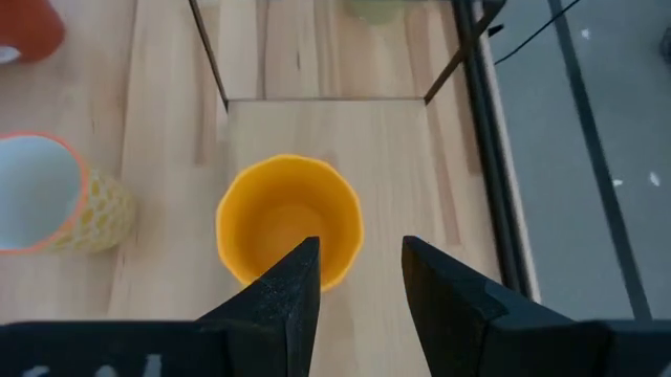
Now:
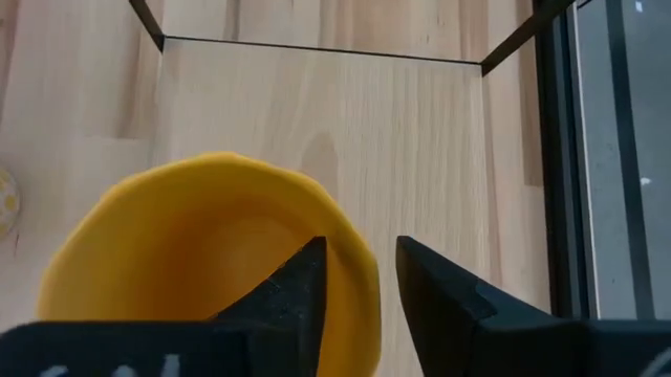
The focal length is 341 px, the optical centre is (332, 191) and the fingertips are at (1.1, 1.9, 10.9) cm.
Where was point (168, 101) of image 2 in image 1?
[234, 139]
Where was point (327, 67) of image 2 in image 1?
[329, 111]
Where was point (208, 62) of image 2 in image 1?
[256, 113]
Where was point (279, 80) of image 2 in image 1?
[300, 120]
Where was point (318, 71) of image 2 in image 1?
[323, 114]
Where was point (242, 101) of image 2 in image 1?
[279, 135]
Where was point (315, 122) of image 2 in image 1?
[324, 143]
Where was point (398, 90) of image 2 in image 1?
[373, 121]
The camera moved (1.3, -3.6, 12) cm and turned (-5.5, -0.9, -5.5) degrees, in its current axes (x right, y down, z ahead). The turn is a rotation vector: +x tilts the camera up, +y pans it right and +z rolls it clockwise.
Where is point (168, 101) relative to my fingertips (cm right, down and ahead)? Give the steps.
Match in image 1: (234, 139)
Lens distortion: small
With the camera's turn undone = (234, 139) rotated by (5.5, 0.9, 5.5) degrees = (245, 96)
Disparity in x = 245 - 168 = 77 px
Pixels from centre = 245 - 332 = -87 px
Depth = (focal length × move right - pixels from centre × move ahead) / disparity = (341 × 1.3 - (-87) × 12) / 77 = (443.3 - (-1044)) / 77 = 1487.3 / 77 = 19.3 cm
Right of the camera = (x - centre x) × depth / focal length = (168 - 332) × 19.3 / 341 = -9.3 cm
Down from the camera = (y - centre y) × depth / focal length = (101 - 191) × 19.3 / 341 = -5.1 cm
From the fingertips = (right, down, depth) - fingertips = (-9.3, -5.1, 19.3) - (1.1, 1.9, 10.9) = (-10.4, -7.0, 8.4) cm
Between the fingers? no
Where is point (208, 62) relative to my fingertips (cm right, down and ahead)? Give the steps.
Match in image 1: (256, 113)
Lens distortion: small
With the camera's turn undone = (256, 113) rotated by (5.5, 0.9, 5.5) degrees = (269, 71)
Disparity in x = 269 - 208 = 61 px
Pixels from centre = 269 - 332 = -63 px
Depth = (focal length × move right - pixels from centre × move ahead) / disparity = (341 × 1.3 - (-63) × 12) / 61 = (443.3 - (-756)) / 61 = 1199.3 / 61 = 19.7 cm
Right of the camera = (x - centre x) × depth / focal length = (208 - 332) × 19.7 / 341 = -7.2 cm
Down from the camera = (y - centre y) × depth / focal length = (62 - 191) × 19.7 / 341 = -7.5 cm
From the fingertips = (right, down, depth) - fingertips = (-7.2, -7.5, 19.7) - (1.1, 1.9, 10.9) = (-8.3, -9.4, 8.8) cm
Between the fingers? no
